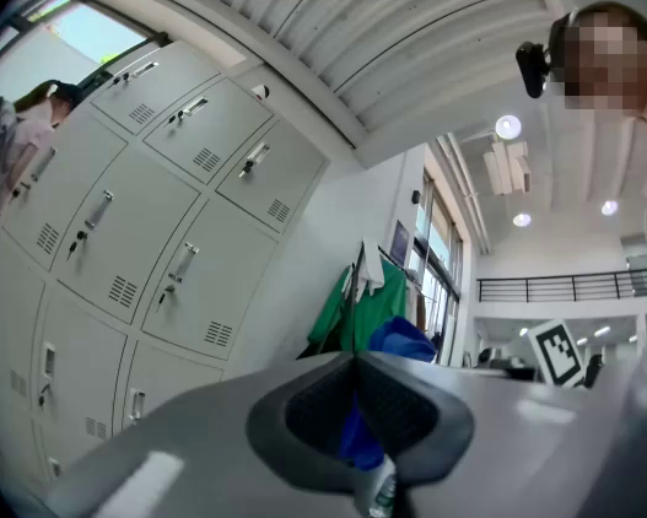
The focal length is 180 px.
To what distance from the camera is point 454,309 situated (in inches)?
160.94

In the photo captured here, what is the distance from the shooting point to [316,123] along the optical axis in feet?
4.640

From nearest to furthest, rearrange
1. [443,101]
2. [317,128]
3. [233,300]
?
[233,300], [443,101], [317,128]

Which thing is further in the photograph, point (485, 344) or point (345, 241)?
point (485, 344)

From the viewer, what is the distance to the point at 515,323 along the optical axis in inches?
136.93

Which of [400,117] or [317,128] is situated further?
[317,128]

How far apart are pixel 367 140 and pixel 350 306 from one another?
148.5 centimetres

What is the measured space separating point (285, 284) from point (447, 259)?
4.450m

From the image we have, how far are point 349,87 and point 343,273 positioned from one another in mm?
1600

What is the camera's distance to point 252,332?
0.971 m

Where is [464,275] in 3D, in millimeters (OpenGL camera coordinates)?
(4176, -498, -4566)

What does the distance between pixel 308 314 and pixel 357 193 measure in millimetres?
1139

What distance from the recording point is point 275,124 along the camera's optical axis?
65.8 centimetres

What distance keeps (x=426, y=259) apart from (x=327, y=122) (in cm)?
262.5

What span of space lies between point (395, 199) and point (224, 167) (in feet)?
6.318

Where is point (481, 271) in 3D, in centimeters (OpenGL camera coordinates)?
(512.7, -42.2, -475.6)

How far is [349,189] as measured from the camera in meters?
1.566

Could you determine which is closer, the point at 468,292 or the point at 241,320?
the point at 241,320

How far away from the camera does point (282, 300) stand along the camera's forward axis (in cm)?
110.5

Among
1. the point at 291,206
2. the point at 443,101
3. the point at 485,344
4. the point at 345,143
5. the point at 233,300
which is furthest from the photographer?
the point at 485,344

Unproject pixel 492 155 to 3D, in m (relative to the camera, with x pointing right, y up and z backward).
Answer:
(3.750, 2.412, -2.841)

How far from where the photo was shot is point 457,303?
13.925ft

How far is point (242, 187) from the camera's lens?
581 millimetres
